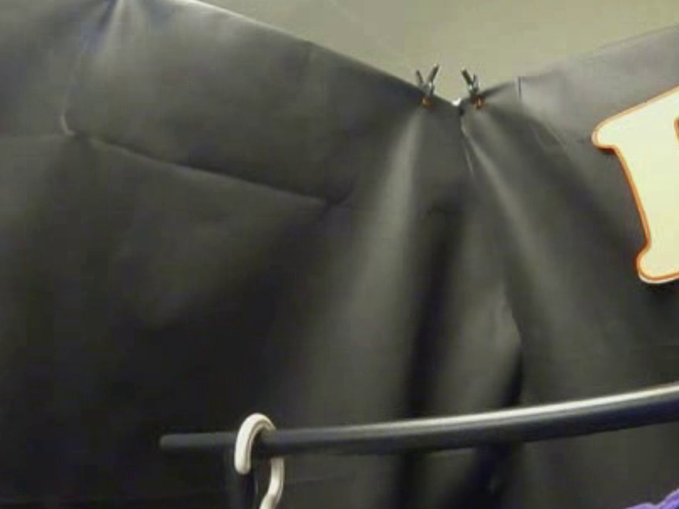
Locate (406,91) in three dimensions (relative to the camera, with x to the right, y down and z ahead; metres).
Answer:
(0.115, -0.340, 0.941)

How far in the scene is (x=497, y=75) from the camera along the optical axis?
1.08 meters

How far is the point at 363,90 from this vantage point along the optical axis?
0.86m

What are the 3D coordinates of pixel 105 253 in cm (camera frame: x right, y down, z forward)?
(-22.3, -0.6, 47.9)

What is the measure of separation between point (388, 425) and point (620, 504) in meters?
0.54

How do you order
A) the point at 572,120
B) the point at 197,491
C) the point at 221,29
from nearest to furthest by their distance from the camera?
the point at 197,491 < the point at 221,29 < the point at 572,120

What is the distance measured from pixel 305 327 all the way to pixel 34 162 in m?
0.35

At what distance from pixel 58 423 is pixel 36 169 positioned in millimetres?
271

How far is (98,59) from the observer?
1.843ft

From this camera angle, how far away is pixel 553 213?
80.3 centimetres

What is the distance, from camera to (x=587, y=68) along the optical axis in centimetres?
84.4

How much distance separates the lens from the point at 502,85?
0.99 metres

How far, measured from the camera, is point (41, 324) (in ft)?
1.35

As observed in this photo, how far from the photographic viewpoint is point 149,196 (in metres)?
0.54

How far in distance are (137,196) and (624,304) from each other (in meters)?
0.63

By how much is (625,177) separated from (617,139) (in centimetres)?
7.9

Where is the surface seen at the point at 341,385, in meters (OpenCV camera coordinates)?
(0.000, 0.163, 0.577)

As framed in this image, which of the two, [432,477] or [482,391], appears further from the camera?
[482,391]

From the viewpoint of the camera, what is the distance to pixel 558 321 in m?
0.73

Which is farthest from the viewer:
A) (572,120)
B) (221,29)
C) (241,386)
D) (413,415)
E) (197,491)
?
(572,120)

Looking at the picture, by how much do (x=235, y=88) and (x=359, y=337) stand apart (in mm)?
401

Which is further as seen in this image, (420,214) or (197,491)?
(420,214)
